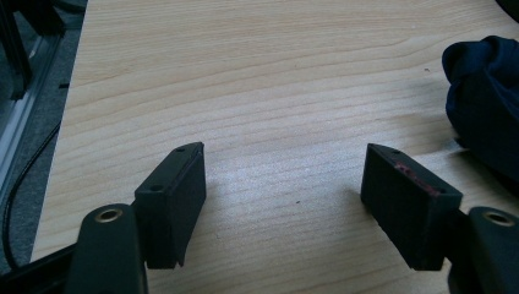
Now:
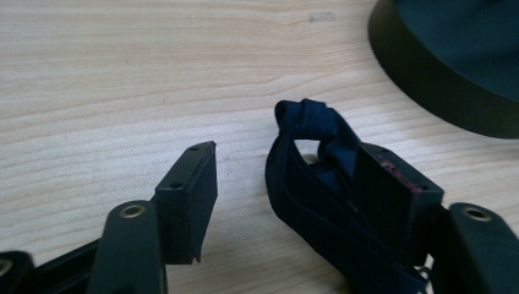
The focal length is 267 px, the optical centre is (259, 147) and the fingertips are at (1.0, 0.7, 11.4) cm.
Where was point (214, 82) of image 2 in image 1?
[341, 47]
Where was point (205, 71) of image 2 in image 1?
[328, 38]
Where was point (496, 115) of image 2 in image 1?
out of view
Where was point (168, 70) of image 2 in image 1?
[291, 38]
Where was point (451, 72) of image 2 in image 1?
out of view
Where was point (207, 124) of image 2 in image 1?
[346, 86]
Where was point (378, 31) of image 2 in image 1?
out of view
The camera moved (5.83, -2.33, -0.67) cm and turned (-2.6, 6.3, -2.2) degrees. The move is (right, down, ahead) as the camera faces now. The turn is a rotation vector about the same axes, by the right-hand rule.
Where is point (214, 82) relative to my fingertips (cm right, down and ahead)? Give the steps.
Match in image 1: (341, 47)
Lens distortion: small
With the camera's turn undone = (341, 47) rotated by (2.6, -6.3, 2.2) degrees = (315, 39)
Shift in x = 315 - 214 = 101 px
Pixels from centre = 315 - 259 = 56 px
Depth = (focal length * move right - pixels from centre * move ahead) / shift = (267 * 5.83 - 56 * (-0.67)) / 101 = (1556.61 - (-37.52)) / 101 = 1594.13 / 101 = 15.8 cm
Right of the camera = (x - centre x) * depth / focal length = (214 - 259) * 15.8 / 267 = -2.7 cm
Down from the camera = (y - centre y) * depth / focal length = (82 - 147) * 15.8 / 267 = -3.8 cm
From the fingertips = (right, down, depth) - fingertips = (-2.7, -3.8, 15.8) - (1.0, 0.7, 11.4) = (-3.7, -4.5, 4.4) cm
Between the fingers? no
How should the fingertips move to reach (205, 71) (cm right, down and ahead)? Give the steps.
Match in image 1: (328, 38)
Lens distortion: small
With the camera's turn undone = (328, 38) rotated by (2.6, -6.3, 2.2) degrees = (303, 28)
Shift in x = 303 - 205 = 98 px
Pixels from centre = 303 - 259 = 44 px
Depth = (focal length * move right - pixels from centre * move ahead) / shift = (267 * 5.83 - 44 * (-0.67)) / 98 = (1556.61 - (-29.48)) / 98 = 1586.09 / 98 = 16.2 cm
Right of the camera = (x - centre x) * depth / focal length = (205 - 259) * 16.2 / 267 = -3.3 cm
Down from the camera = (y - centre y) * depth / focal length = (71 - 147) * 16.2 / 267 = -4.6 cm
From the fingertips = (right, down, depth) - fingertips = (-3.3, -4.6, 16.2) - (1.0, 0.7, 11.4) = (-4.3, -5.3, 4.8) cm
Between the fingers? no
